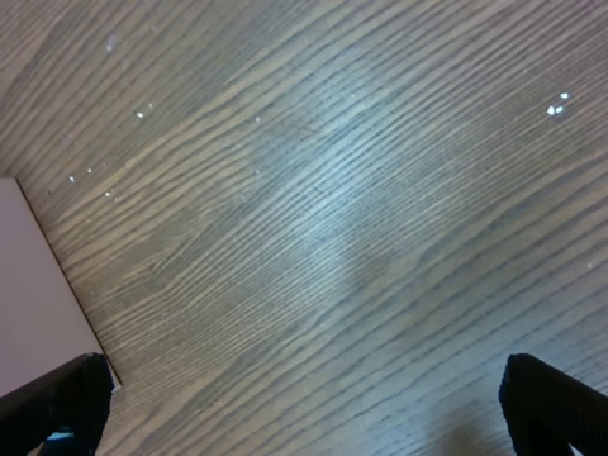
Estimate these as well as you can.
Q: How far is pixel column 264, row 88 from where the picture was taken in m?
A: About 0.271 m
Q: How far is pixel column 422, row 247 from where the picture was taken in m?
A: About 0.256 m
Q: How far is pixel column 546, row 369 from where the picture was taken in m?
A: About 0.081 m
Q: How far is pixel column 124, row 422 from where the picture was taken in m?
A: About 0.318 m
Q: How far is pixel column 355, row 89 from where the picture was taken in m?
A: About 0.257 m
